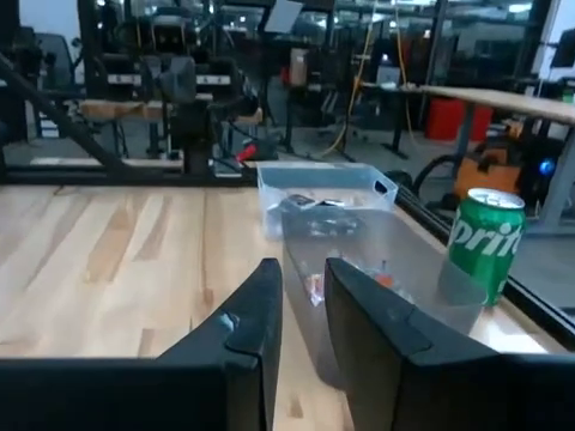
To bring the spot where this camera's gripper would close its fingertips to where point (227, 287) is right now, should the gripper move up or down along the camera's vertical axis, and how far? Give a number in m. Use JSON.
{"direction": "down", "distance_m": 0.063}

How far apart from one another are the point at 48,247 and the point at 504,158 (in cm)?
310.8

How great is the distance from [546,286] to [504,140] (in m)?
1.334

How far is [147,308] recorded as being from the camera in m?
0.394

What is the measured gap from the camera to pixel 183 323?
37.5cm

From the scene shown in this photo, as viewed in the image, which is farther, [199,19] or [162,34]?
[199,19]

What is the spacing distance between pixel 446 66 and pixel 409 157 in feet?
3.966

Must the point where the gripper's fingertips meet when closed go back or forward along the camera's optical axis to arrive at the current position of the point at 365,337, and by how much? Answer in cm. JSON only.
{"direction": "back", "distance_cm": 3.3}

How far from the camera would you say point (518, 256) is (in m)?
2.353

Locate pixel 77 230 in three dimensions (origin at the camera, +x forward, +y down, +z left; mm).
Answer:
(539, 21, 296)

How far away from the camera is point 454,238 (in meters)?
0.424

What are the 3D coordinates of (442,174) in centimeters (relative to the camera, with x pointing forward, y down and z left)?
(371.9, -39.0, -145.8)

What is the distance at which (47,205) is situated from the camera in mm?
611

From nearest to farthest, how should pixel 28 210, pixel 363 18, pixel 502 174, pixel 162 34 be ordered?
pixel 162 34
pixel 28 210
pixel 502 174
pixel 363 18

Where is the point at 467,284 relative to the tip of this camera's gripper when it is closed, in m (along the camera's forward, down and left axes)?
(0.226, 0.041, -0.146)

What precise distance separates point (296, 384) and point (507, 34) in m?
5.155

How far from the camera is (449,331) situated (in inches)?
2.69

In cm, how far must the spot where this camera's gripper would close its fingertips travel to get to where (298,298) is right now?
27.2

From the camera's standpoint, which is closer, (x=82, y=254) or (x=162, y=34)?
(x=82, y=254)

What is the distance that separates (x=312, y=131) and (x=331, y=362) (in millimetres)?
3970

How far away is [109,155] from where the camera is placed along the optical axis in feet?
2.324

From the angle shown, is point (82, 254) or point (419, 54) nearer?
point (82, 254)

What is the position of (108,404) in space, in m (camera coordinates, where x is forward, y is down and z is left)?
(0.035, 0.017, 0.016)

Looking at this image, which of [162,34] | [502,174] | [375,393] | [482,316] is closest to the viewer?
[375,393]

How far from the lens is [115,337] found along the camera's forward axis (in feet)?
1.155

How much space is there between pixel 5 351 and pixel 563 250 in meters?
2.909

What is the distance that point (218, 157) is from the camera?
754 mm
